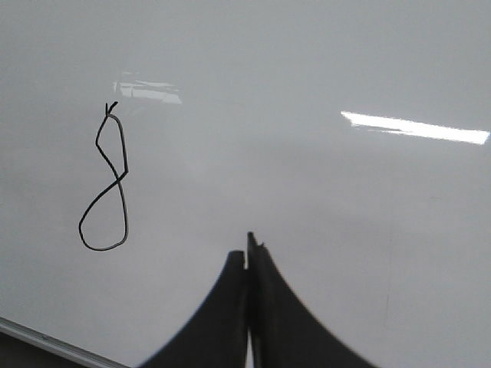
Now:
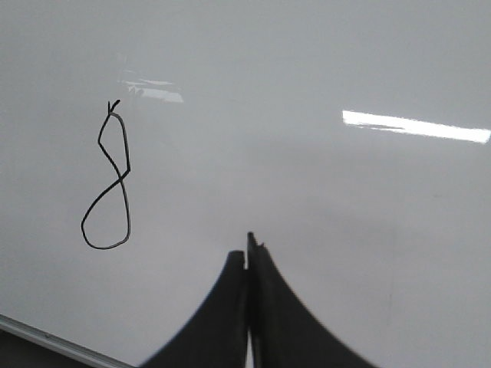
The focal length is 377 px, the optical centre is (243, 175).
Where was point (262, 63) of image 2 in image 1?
[261, 64]
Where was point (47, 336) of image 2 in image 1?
[44, 338]
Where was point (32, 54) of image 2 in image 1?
[29, 54]
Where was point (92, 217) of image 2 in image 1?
[89, 218]
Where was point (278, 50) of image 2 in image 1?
[276, 52]
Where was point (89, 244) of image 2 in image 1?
[86, 246]
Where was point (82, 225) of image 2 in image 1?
[79, 226]
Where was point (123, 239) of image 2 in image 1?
[120, 240]
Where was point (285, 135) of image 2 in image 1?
[284, 136]
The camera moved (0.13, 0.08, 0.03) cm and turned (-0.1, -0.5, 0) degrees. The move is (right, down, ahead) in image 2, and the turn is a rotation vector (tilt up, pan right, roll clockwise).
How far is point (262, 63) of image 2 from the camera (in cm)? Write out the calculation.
Same point in image 1: (261, 64)
Lens distortion: small
With the camera's turn undone = (261, 64) rotated by (0.1, 0.5, 0) degrees = (264, 63)
Shift in x = 264 − 262 = 2 px, too small to triangulate
Estimated depth ≈ 34.2 cm
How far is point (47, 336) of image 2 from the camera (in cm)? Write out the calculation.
Same point in image 1: (44, 338)
Lens distortion: small
With the camera's turn undone = (44, 338) rotated by (0.1, 0.5, 0) degrees = (48, 336)
Shift in x = 48 − 47 = 1 px, too small to triangulate
Estimated depth ≈ 45.8 cm
